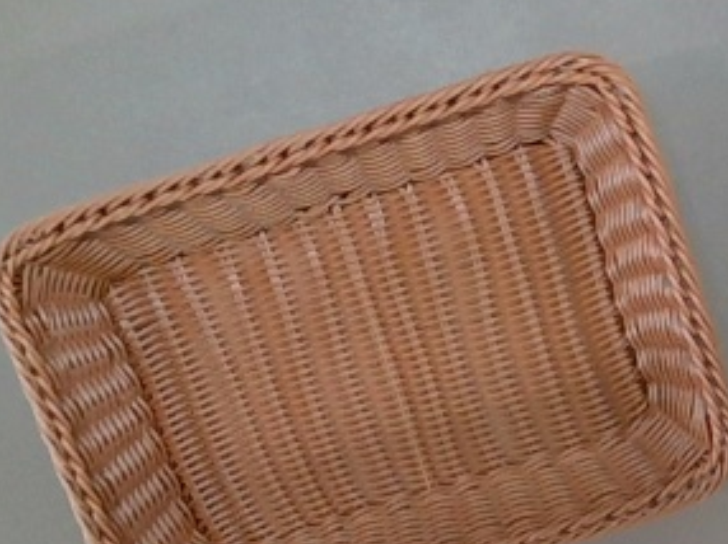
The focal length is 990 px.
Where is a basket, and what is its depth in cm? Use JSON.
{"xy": [360, 362], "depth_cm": 56.1}
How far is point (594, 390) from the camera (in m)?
0.57
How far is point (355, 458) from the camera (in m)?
0.57
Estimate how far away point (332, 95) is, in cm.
54.3
